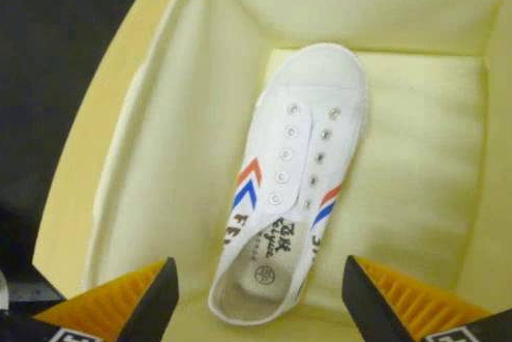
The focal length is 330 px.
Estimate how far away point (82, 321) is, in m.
0.075
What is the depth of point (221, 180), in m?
0.257
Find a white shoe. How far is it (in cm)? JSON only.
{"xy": [311, 110], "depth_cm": 26.5}
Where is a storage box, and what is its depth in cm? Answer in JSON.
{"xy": [458, 205], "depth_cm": 22.4}
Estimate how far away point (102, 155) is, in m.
0.376
